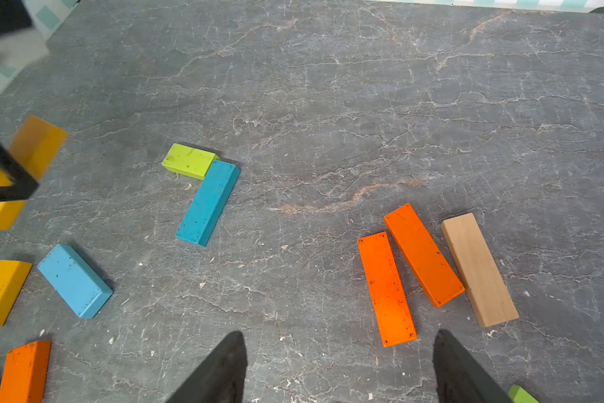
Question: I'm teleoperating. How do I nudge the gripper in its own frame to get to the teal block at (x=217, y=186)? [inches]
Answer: 5.5 in left, 1.8 in down, 8.7 in forward.

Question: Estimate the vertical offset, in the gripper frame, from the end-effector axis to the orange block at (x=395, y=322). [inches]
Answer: 4.4 in down.

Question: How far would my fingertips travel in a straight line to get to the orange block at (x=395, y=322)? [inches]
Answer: Roughly 6.4 in.

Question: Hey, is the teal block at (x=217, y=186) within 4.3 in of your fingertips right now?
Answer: No.

